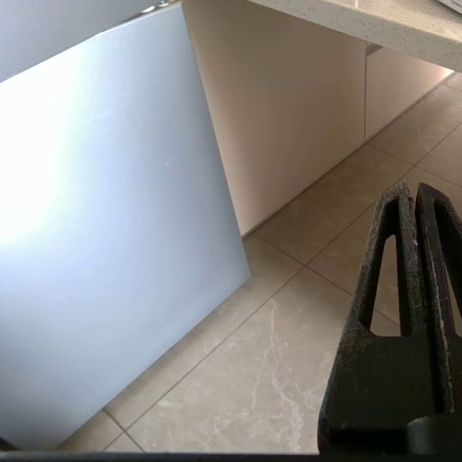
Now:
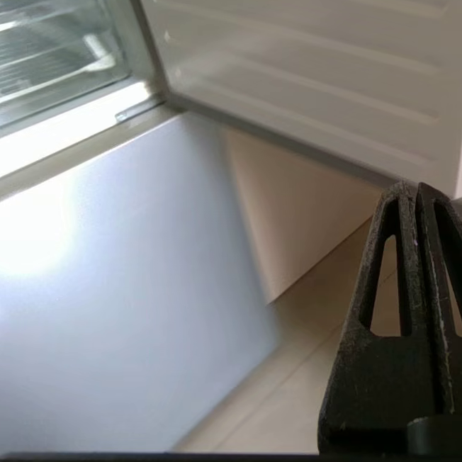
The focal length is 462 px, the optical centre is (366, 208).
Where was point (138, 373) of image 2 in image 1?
[112, 292]
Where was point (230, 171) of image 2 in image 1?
[202, 87]
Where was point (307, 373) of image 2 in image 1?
[278, 305]
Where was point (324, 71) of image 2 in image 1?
out of view
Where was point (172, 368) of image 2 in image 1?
[147, 290]
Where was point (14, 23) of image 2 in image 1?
out of view
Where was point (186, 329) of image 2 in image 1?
[159, 250]
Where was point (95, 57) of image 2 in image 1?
out of view
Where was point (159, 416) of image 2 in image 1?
[134, 339]
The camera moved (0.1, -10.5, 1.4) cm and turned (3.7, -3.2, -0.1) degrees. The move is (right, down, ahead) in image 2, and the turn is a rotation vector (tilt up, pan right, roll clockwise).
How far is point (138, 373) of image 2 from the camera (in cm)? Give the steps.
In image 1: (112, 292)
Lens distortion: small
With the camera's turn undone = (112, 292) rotated by (-3.7, 3.2, 0.1) degrees = (141, 320)
Parallax in y = 320 - 373 = -53 px
Pixels from centre = 320 - 208 = 112 px
Depth = (focal length * move down - pixels from centre * move ahead) / parallax = (462 * (-10.5) - 112 * 1.4) / (-53) = (-4851 - 156.8) / (-53) = -5007.8 / (-53) = 94.5 cm
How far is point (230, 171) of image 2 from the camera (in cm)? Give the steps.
In image 1: (202, 87)
Lens distortion: small
With the camera's turn undone = (202, 87) rotated by (-3.7, 3.2, 0.1) degrees = (233, 120)
Parallax in y = 120 - 171 = -51 px
Pixels from centre = 120 - 208 = -88 px
Depth = (focal length * move down - pixels from centre * move ahead) / parallax = (462 * (-10.5) - (-88) * 1.4) / (-51) = (-4851 - (-123.2)) / (-51) = -4727.8 / (-51) = 92.7 cm
